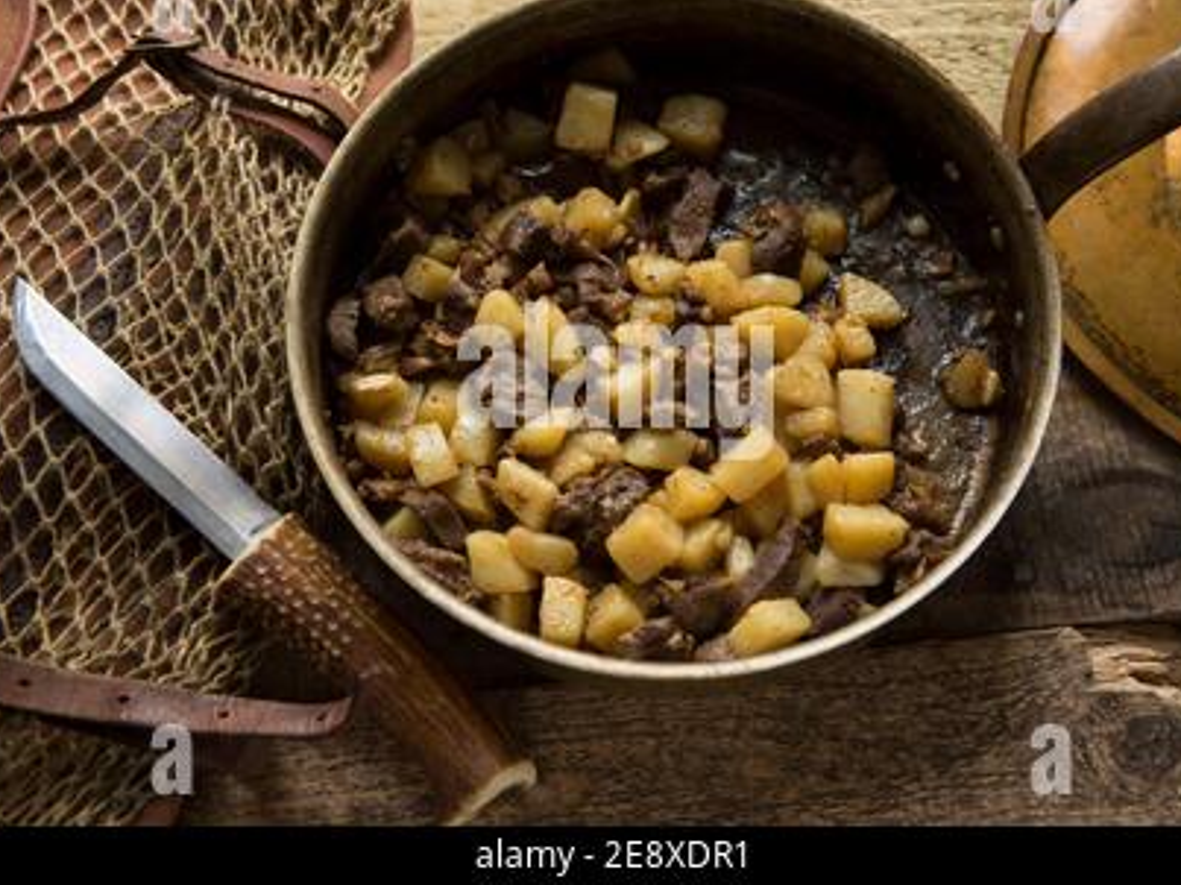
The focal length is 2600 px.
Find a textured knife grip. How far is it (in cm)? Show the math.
Pixel: (379, 666)
Edges: (256, 543), (502, 792)
Size in pixels = √((502 − 256)² + (792 − 543)²) = 350 px
Actual size ≈ 11.6 cm
Distance = focal length × actual size ÷ size in pixels = 2600 × 11.6 ÷ 350 = 86.2 cm
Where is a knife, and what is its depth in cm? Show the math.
Pixel: (276, 567)
Edges: (19, 309), (505, 789)
Size in pixels = √((505 − 19)² + (789 − 309)²) = 683 px
Actual size ≈ 22.5 cm
Distance = focal length × actual size ÷ size in pixels = 2600 × 22.5 ÷ 683 = 85.7 cm
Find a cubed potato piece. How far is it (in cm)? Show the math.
Pixel: (646, 543)
Edges: (622, 569), (669, 517)
Size in pixels = √((669 − 622)² + (569 − 517)²) = 70 px
Actual size ≈ 2.3 cm
Distance = focal length × actual size ÷ size in pixels = 2600 × 2.3 ÷ 70 = 85.4 cm
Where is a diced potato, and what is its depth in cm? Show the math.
Pixel: (769, 625)
Edges: (731, 643), (807, 613)
Size in pixels = √((807 − 731)² + (643 − 613)²) = 82 px
Actual size ≈ 2.6 cm
Distance = focal length × actual size ÷ size in pixels = 2600 × 2.6 ÷ 82 = 82.4 cm
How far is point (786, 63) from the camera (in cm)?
91.0
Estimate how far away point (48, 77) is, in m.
0.90
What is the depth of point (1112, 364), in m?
0.92
